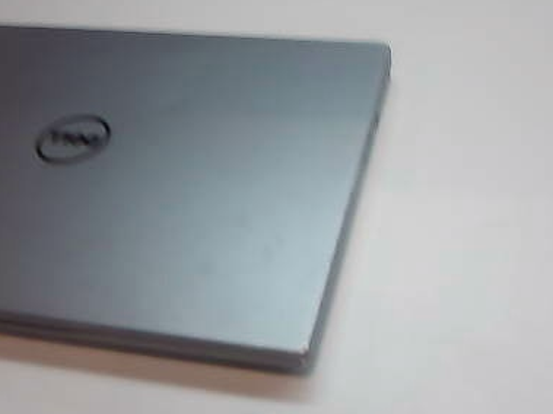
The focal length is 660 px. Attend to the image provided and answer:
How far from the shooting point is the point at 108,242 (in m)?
0.32

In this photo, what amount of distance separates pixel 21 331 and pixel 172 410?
82mm

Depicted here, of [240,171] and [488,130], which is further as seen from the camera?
[488,130]

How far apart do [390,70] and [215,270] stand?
0.20 metres

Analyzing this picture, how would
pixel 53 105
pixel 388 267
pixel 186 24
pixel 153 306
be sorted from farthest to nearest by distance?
pixel 186 24, pixel 53 105, pixel 388 267, pixel 153 306

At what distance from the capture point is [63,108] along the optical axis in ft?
1.32

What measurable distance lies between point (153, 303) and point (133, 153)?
0.10 metres

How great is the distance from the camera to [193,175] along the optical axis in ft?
1.13

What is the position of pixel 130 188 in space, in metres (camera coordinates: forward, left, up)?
(0.344, 0.074, 0.009)

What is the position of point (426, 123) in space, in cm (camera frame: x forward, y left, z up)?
(38.0, -8.7, 4.9)

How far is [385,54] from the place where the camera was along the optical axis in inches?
15.84

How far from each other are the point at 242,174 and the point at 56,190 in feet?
0.31

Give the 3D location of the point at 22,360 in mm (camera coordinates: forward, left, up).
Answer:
(303, 110, -67)

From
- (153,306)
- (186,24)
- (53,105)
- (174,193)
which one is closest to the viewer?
(153,306)

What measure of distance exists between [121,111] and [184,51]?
2.57 inches

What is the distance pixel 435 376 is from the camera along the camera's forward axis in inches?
10.53

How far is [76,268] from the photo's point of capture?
312 millimetres

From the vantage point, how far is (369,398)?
0.27 m

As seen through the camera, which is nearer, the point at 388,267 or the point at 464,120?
the point at 388,267

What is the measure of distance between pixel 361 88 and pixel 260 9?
152 mm

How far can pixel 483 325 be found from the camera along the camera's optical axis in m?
0.28

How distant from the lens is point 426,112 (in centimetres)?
38.6

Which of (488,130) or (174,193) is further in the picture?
(488,130)
